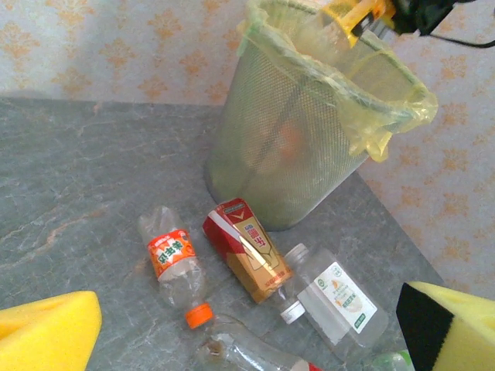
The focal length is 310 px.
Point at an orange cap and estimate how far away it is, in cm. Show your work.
Position in the image: (199, 314)
Edge pixels: (187, 322), (210, 309)
Apparent size = √((210 − 187)² + (322 − 309)²) = 26 px
Actual size ≈ 3.0 cm
Depth = focal length × actual size / apparent size = 310 × 3.0 / 26 = 35.8 cm
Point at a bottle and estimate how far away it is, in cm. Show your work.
Position in the image: (179, 272)
Edge pixels: (153, 209), (199, 326)
Apparent size = √((199 − 153)² + (326 − 209)²) = 126 px
Actual size ≈ 15.9 cm
Depth = focal length × actual size / apparent size = 310 × 15.9 / 126 = 39.1 cm
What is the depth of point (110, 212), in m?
0.43
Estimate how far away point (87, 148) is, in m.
0.49
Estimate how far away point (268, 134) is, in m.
0.38
